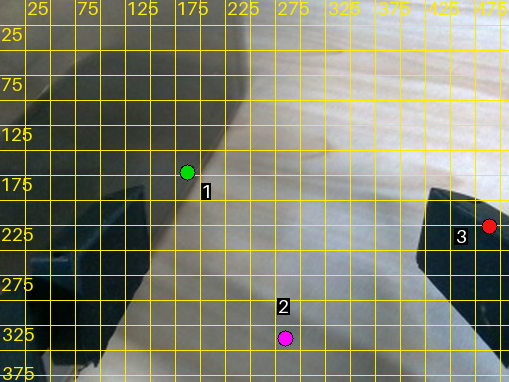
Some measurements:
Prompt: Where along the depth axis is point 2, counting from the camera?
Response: 11.3 cm

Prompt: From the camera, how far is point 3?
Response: 7.3 cm

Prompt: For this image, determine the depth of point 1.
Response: 15.6 cm

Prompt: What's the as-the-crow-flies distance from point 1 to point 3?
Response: 11.6 cm

